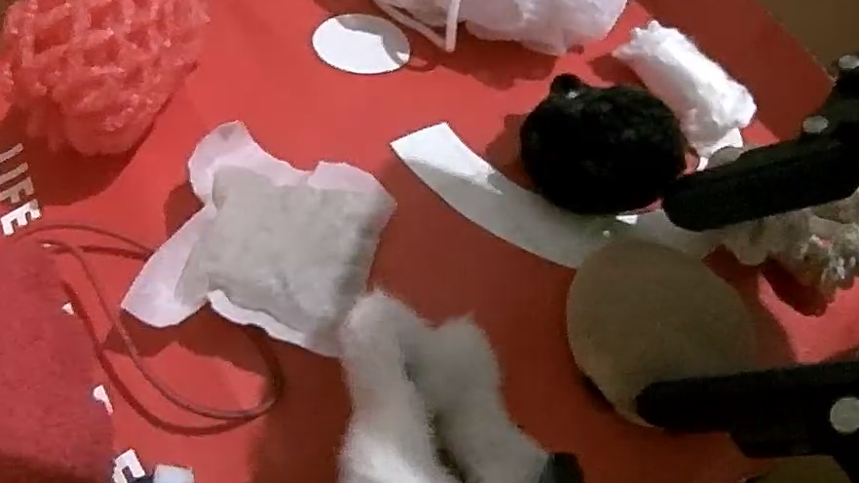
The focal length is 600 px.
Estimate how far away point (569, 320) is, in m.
0.146
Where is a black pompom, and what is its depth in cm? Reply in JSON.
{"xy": [602, 152], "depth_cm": 14.4}
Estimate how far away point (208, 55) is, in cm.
15.9
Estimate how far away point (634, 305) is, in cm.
15.1
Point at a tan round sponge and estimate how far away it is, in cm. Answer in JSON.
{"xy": [651, 315], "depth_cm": 15.0}
